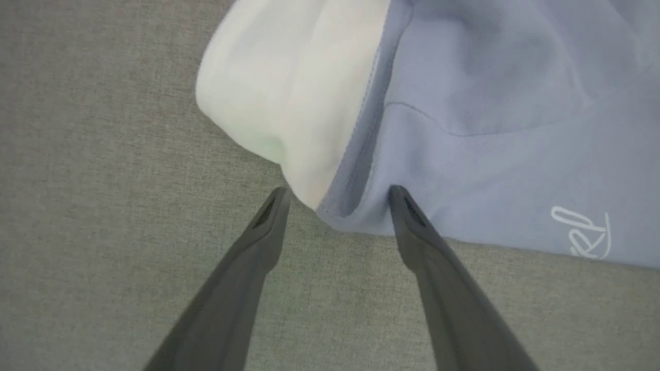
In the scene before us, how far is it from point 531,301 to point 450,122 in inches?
4.37

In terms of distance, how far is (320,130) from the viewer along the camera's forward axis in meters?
0.11

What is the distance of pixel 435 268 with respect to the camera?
0.229 ft

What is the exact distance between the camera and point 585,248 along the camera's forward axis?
12.7cm

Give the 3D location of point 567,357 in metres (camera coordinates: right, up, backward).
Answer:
(0.144, -0.110, -0.140)

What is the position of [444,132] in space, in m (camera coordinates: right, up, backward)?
(0.053, 0.020, -0.115)

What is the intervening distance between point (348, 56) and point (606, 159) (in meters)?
0.15

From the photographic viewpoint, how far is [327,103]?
11.3cm

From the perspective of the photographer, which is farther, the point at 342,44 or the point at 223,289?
the point at 342,44

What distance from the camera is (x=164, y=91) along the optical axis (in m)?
0.12

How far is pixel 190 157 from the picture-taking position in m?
0.12

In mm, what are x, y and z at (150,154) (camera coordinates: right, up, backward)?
(-88, 10, -122)

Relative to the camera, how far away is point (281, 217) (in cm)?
9.3

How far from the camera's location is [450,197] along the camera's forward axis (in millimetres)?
117

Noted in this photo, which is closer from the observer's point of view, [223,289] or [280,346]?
[223,289]

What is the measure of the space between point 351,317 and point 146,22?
18.6 centimetres

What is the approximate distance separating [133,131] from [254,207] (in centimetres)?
7.0

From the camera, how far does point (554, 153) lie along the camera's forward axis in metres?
0.12

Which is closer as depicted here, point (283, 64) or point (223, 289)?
point (223, 289)

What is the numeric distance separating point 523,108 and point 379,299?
0.391 ft

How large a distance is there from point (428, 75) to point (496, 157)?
0.05 metres
